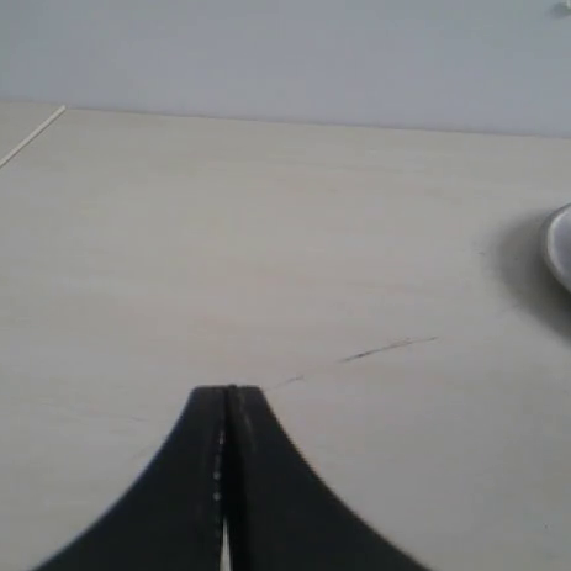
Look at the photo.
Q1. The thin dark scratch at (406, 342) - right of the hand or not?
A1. yes

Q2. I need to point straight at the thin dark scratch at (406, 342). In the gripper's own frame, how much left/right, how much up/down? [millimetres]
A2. right: 114, then down: 109

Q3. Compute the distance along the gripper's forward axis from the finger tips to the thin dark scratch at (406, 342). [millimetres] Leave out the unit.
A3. 247

